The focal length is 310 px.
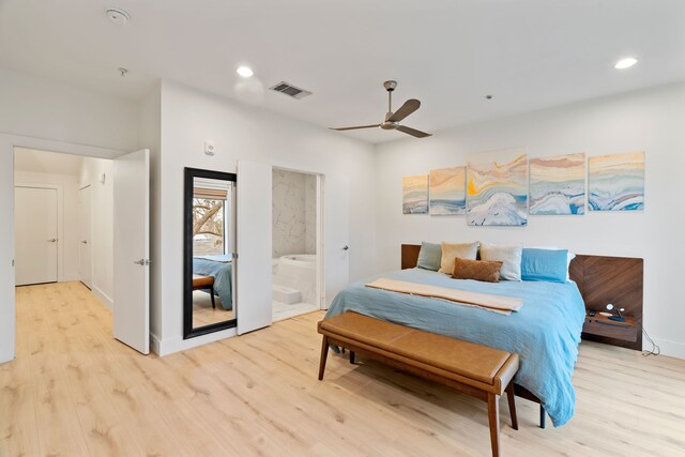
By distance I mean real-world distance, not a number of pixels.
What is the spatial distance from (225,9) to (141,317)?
9.15 ft

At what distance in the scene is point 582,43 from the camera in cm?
240

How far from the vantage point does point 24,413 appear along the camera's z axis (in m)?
2.10

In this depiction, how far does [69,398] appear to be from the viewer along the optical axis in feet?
7.54

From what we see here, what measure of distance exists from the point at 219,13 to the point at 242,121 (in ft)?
5.22

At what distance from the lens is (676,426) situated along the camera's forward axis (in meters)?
2.00

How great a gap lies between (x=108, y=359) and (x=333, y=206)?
3.12m

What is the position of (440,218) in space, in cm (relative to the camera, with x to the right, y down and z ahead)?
(145, -14, 464)

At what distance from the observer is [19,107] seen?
9.43 feet

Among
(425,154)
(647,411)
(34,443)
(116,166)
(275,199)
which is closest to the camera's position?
(34,443)

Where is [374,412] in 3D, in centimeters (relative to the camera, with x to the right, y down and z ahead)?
(22, 127, 216)

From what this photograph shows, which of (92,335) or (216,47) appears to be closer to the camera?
(216,47)

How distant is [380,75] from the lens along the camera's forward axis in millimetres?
2945

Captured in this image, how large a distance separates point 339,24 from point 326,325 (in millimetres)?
2263

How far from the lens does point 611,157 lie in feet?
11.0

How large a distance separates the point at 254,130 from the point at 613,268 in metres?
4.27

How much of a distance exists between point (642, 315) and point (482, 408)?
2356mm

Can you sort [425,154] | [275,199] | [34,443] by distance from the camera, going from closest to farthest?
[34,443] < [425,154] < [275,199]

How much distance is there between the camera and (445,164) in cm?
457

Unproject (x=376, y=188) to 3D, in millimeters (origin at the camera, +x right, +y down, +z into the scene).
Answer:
(587, -689, 5453)

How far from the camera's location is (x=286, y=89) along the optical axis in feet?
10.7

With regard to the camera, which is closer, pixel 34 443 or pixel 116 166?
pixel 34 443

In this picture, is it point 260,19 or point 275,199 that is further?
point 275,199
